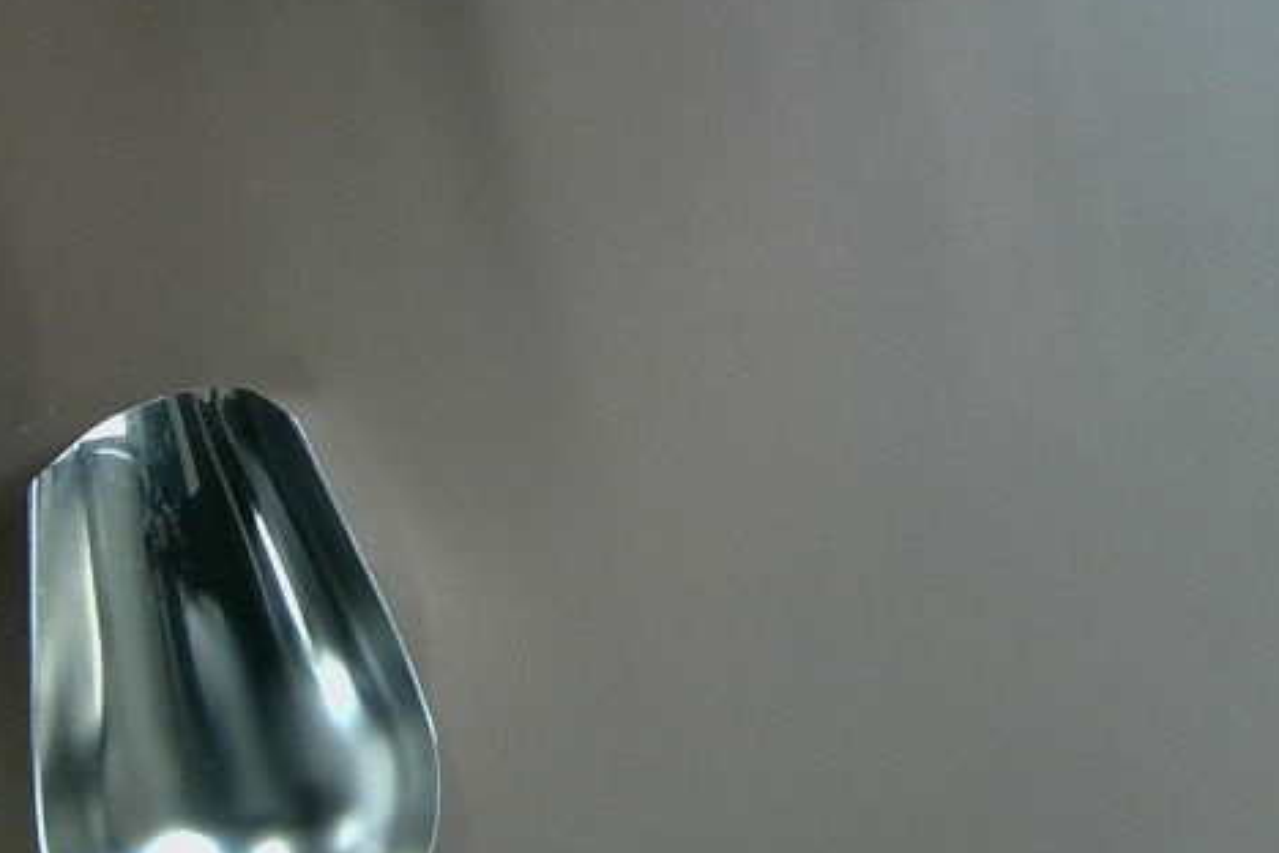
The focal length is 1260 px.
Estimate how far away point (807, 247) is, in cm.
35.1
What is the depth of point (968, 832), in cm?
35.1
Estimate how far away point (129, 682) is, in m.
0.315
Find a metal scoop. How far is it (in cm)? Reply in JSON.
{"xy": [233, 739], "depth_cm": 31.5}
